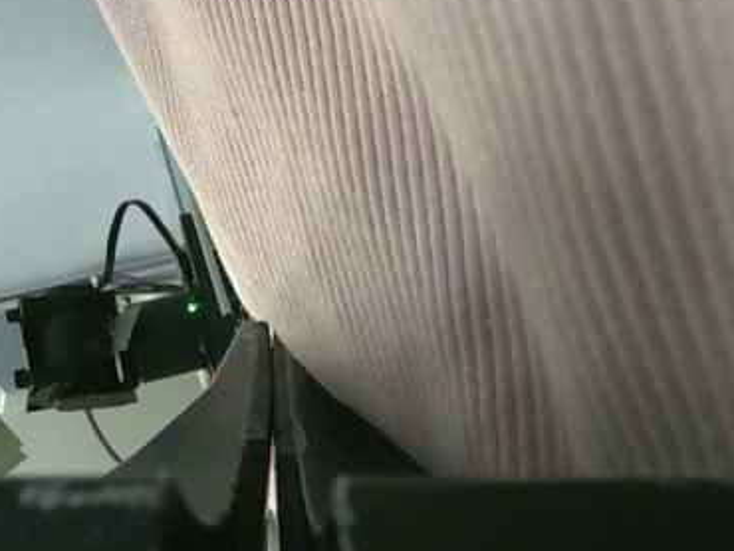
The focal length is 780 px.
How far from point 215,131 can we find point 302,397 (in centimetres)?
4.2

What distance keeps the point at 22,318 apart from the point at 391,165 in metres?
0.51

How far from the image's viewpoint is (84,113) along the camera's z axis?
778 mm

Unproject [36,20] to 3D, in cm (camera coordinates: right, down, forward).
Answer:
(-30.8, -23.8, 68.3)

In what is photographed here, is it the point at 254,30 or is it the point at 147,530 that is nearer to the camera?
the point at 147,530

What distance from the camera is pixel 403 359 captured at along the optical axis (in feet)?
0.30

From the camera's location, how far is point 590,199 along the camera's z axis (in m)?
0.06

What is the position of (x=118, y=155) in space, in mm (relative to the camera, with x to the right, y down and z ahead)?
(-277, -133, 835)

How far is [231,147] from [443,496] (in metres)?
0.09

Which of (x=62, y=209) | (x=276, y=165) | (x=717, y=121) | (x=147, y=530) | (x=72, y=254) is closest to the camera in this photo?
(x=147, y=530)

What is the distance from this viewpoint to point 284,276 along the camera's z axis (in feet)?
0.36

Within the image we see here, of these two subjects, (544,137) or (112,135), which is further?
(112,135)

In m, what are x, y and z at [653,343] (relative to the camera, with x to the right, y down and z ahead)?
(0.022, 0.005, 0.064)

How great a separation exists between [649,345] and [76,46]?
0.75 m

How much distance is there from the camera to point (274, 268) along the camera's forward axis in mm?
113

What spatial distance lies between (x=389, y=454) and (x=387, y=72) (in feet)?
0.13

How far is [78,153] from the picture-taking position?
0.81 metres

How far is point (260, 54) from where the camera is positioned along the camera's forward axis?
0.10 meters

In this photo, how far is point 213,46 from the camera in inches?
4.11

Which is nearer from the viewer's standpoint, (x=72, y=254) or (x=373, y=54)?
(x=373, y=54)

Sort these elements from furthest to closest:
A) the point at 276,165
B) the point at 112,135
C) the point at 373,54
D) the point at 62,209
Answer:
the point at 62,209, the point at 112,135, the point at 276,165, the point at 373,54

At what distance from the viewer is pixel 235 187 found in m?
0.12
